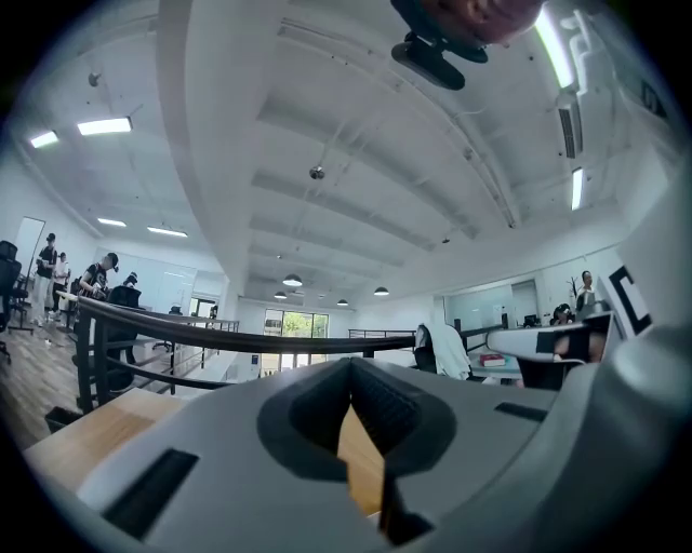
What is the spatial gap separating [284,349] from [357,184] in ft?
9.83

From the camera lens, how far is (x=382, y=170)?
2.28 m

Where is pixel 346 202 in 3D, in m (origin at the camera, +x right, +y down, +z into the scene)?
(0.021, -1.607, 3.299)

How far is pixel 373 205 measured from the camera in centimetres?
334.7

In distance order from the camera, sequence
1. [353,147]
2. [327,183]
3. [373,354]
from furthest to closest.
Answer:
[327,183]
[353,147]
[373,354]

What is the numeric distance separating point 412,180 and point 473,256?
109.39 inches

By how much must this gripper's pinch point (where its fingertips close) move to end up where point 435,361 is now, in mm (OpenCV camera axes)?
(502, 425, 695)

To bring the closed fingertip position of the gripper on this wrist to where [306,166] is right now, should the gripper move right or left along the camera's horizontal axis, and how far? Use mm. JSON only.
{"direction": "left", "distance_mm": 673}

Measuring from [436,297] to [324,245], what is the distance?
12.080 feet

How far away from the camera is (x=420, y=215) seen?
346.1 centimetres

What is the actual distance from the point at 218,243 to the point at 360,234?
10.802 ft

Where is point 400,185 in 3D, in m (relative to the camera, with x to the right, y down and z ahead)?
(0.923, -1.557, 2.454)

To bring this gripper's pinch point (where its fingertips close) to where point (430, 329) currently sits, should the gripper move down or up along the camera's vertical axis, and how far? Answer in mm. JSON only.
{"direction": "down", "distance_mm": 265}

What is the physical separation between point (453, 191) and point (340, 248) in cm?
317.9

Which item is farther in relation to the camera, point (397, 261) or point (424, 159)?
point (397, 261)

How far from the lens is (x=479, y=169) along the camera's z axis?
181.3 cm

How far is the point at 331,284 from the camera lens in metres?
6.34

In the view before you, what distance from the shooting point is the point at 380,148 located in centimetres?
203.6

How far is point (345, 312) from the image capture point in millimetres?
6331

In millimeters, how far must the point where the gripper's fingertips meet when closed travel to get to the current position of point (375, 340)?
885

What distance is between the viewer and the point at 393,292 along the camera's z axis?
554.8cm

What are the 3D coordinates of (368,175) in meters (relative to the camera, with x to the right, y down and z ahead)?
(0.394, -1.790, 2.569)

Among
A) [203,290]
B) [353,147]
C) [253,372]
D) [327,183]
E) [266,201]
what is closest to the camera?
[353,147]

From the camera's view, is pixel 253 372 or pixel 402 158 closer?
pixel 402 158

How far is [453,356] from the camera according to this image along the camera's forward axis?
2.623 ft

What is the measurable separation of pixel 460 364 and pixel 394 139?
106.08 inches

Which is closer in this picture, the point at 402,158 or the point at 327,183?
the point at 402,158
